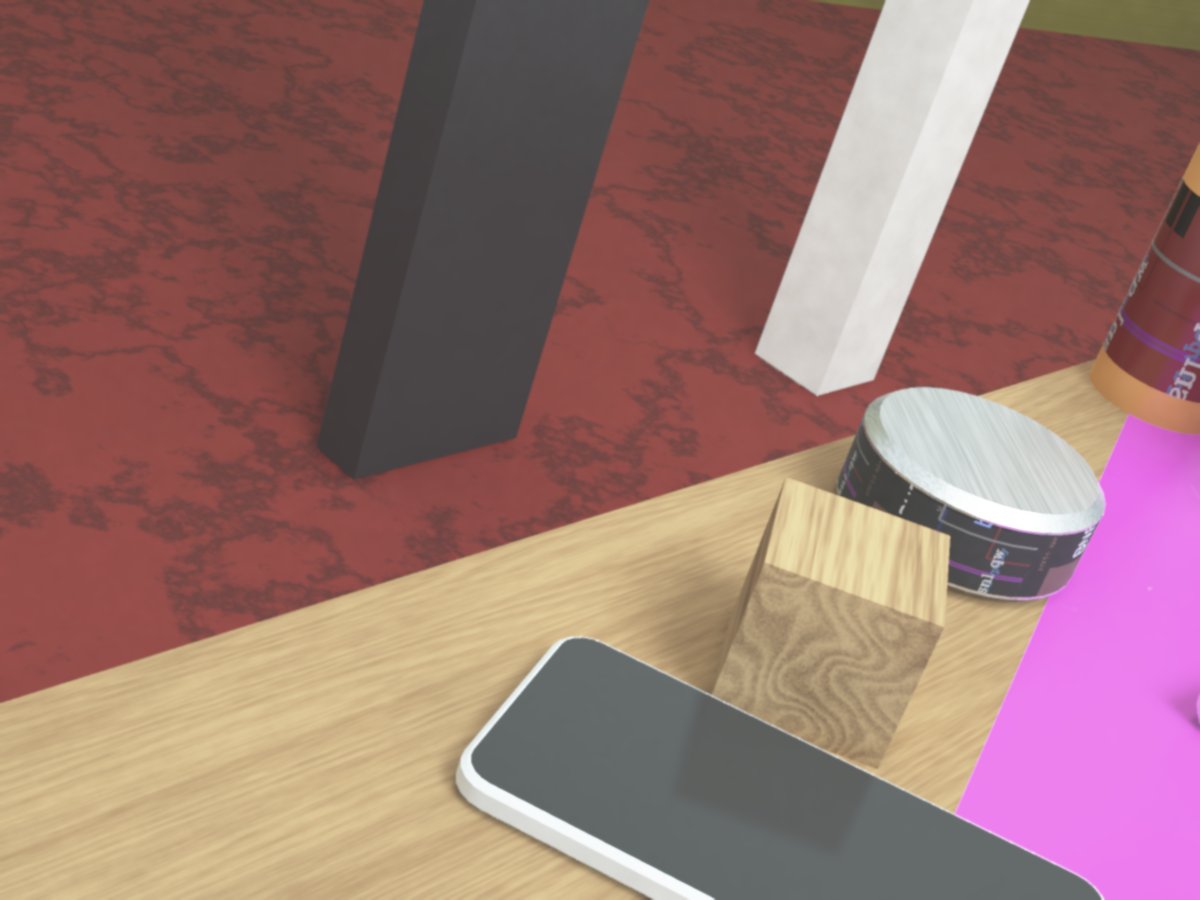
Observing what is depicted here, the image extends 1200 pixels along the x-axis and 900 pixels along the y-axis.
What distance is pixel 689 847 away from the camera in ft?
1.391

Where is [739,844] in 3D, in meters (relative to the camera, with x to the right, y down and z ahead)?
(0.034, 0.095, 0.430)

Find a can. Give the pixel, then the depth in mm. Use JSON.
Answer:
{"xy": [978, 489], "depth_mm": 568}

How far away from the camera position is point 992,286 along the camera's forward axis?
2.871 m

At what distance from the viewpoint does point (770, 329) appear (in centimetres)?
236.0

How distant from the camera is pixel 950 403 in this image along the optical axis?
61.8 centimetres

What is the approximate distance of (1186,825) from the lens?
1.655 ft

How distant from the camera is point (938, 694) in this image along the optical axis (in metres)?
0.526

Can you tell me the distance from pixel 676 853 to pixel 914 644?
9.0 cm

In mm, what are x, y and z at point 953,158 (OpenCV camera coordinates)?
(444, -366, 2242)

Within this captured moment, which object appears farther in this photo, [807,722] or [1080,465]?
[1080,465]

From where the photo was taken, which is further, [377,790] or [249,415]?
[249,415]

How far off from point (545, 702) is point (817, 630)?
0.075m

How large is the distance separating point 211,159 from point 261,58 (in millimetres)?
442

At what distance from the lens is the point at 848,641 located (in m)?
0.470

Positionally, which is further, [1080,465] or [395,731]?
[1080,465]

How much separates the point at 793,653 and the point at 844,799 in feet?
0.136

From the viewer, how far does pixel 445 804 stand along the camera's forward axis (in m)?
0.426
